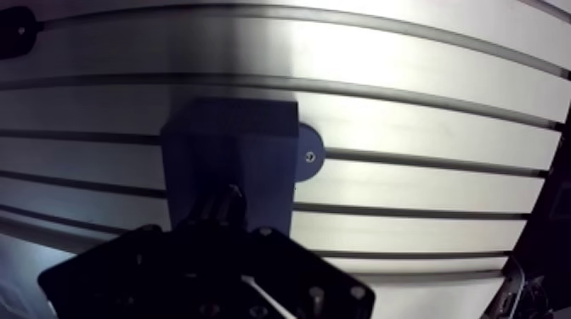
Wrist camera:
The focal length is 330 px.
straight-line distance pixel (508, 49) to the small screw at (310, 155): 186 millimetres
real distance pixel (151, 29) to pixel (287, 140): 133 millimetres
direct distance pixel (162, 223)–pixel (189, 88): 129 millimetres
